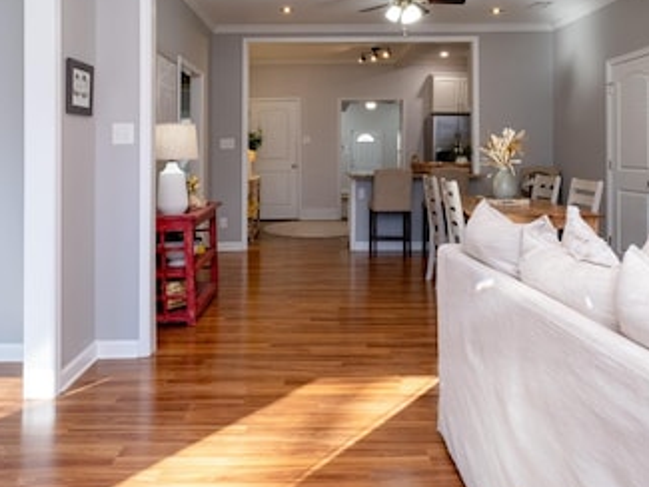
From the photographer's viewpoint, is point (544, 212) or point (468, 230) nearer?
point (468, 230)

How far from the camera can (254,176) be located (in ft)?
34.4

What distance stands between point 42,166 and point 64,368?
3.11 feet

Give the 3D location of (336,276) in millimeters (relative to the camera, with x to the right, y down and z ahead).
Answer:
(123, 289, 5996)

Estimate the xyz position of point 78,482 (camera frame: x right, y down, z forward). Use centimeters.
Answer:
(-79, 77, 227)

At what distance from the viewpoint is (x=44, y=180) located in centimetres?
301

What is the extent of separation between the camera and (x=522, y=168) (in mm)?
7339

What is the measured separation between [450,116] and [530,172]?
7.37ft

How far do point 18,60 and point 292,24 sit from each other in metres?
4.21

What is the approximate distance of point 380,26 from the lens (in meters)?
7.10

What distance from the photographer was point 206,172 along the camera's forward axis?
741 centimetres

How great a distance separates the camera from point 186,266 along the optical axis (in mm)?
4198

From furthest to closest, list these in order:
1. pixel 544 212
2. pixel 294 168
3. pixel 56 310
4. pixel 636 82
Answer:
pixel 294 168
pixel 636 82
pixel 544 212
pixel 56 310

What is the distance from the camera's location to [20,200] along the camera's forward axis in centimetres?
353

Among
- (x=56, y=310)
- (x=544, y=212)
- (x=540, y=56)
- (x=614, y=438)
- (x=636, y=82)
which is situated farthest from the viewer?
(x=540, y=56)

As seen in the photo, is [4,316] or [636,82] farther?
[636,82]

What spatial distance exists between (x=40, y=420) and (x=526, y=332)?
2.13 m

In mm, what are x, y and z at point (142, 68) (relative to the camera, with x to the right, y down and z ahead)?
(-963, -940, 3553)

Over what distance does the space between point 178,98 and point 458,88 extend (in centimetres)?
471

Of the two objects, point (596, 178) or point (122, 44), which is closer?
point (122, 44)

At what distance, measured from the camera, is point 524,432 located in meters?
1.52

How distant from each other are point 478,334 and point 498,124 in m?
5.82

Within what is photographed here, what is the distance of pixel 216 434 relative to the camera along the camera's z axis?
2.61 meters
